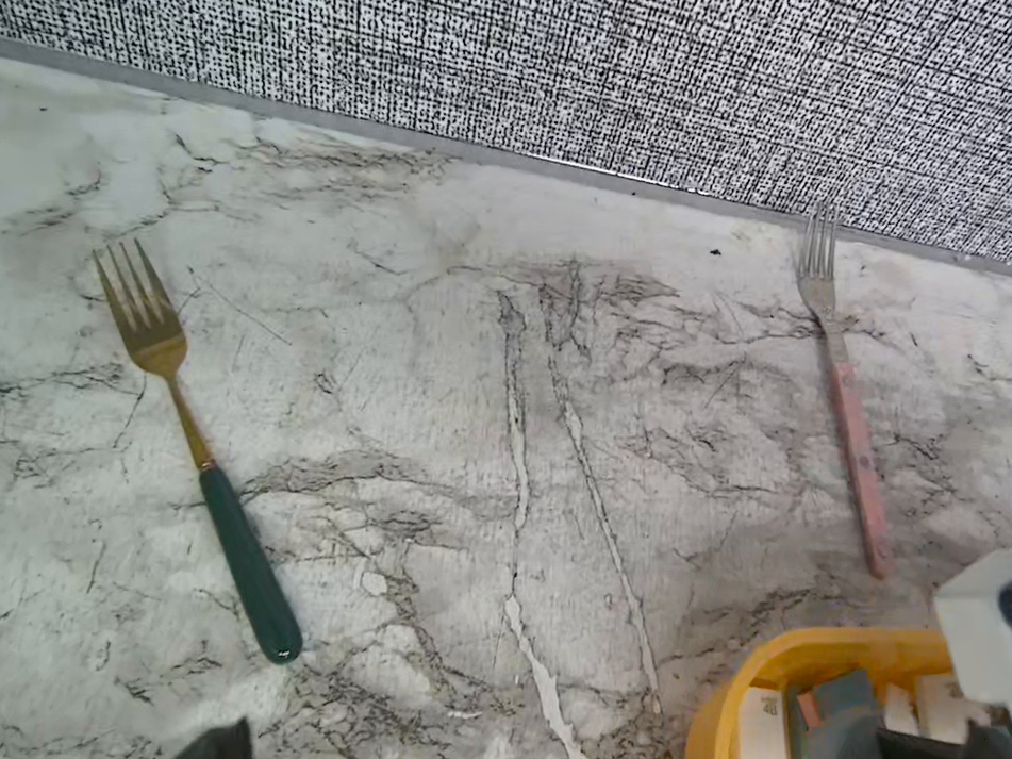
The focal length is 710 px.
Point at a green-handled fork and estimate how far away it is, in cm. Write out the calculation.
Position in the image: (142, 306)
Edge pixels: (115, 244), (288, 660)
Apparent size = √((288 - 115)² + (660 - 244)²) = 451 px
Real size ≈ 19.9 cm
Distance from the camera = focal length · real size / apparent size = 710 · 19.9 / 451 = 31.3 cm
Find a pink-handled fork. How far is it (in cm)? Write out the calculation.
Position in the image: (815, 248)
Edge pixels: (809, 216), (872, 575)
Apparent size = √((872 - 809)² + (575 - 216)²) = 364 px
Real size ≈ 21.1 cm
Distance from the camera = focal length · real size / apparent size = 710 · 21.1 / 364 = 41.2 cm
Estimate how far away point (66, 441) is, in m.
0.298
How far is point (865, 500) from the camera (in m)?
0.380
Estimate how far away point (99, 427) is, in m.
0.303
